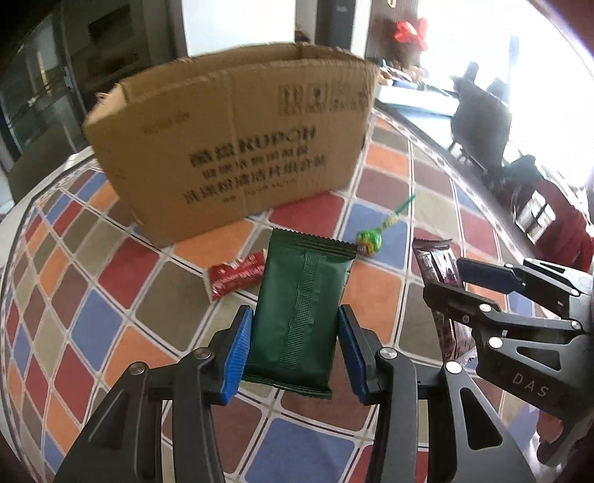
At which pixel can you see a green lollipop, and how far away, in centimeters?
[369, 239], 19.4 centimeters

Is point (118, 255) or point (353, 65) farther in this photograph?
point (118, 255)

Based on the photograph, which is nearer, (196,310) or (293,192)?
(196,310)

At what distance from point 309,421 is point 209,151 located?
0.688 ft

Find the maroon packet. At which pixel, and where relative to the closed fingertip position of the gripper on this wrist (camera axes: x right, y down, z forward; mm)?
(434, 260), offset (99, -29, 9)

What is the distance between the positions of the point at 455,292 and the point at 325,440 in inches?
5.38

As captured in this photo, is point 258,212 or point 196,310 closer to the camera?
point 196,310

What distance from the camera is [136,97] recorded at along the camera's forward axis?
16.8 cm

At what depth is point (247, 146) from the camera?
6.16 inches

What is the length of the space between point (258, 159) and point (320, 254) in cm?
9.7

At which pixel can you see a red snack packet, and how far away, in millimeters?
(234, 276), 176 millimeters

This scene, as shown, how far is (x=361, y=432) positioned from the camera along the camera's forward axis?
12.8cm

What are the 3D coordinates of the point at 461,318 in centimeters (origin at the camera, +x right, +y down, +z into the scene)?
(9.4, 3.7, 9.8)

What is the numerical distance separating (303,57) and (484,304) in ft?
1.026

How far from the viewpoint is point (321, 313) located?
11.5 centimetres

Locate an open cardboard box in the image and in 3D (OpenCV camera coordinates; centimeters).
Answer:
[237, 145], at (-4.2, -7.9, 15.2)

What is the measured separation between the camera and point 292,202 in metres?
0.242

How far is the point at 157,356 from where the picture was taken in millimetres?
153

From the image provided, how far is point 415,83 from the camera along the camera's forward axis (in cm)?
166.5

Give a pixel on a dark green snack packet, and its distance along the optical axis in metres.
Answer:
(302, 304), 0.116 metres

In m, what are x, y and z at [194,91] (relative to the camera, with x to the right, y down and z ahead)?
(-0.060, -0.097, 0.103)

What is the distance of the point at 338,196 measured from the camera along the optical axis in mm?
251
